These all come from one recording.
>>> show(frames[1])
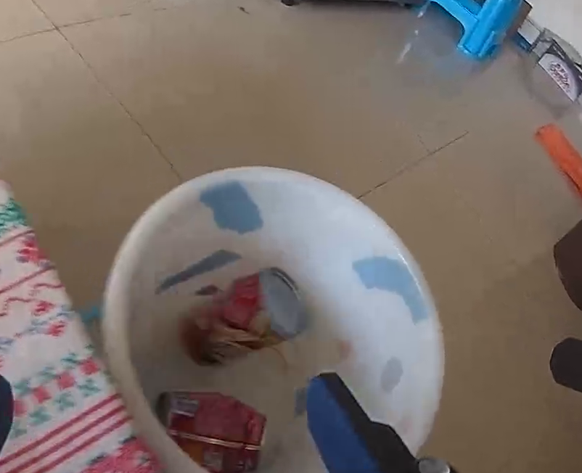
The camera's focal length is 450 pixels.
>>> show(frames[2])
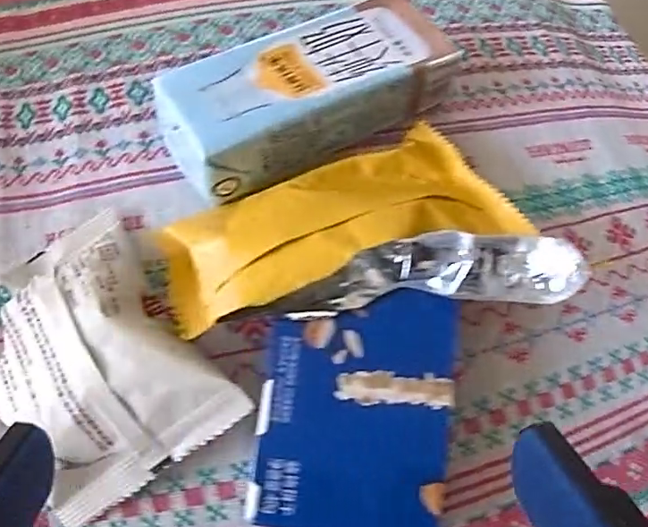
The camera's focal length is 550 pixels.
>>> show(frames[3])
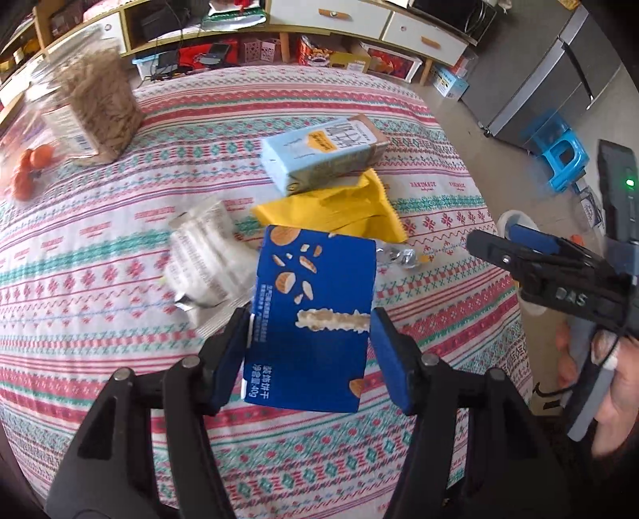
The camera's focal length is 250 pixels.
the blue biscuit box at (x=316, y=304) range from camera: 11.2 centimetres.
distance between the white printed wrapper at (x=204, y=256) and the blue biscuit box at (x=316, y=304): 9.8 centimetres.
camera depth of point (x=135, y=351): 14.2 centimetres.
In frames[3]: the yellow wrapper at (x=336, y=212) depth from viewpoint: 19.8 centimetres.
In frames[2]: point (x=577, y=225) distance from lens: 22.9 centimetres.
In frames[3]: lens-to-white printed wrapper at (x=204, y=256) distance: 16.6 centimetres.
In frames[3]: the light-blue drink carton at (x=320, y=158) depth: 19.6 centimetres.
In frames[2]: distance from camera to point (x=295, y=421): 15.8 centimetres.
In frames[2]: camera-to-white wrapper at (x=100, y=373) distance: 15.9 centimetres.
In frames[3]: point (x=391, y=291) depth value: 20.5 centimetres.
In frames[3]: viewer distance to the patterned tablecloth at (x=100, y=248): 16.2 centimetres.
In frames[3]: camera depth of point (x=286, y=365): 10.3 centimetres.
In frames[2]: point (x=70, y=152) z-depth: 21.5 centimetres.
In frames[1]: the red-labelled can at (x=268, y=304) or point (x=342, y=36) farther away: Point (x=342, y=36).
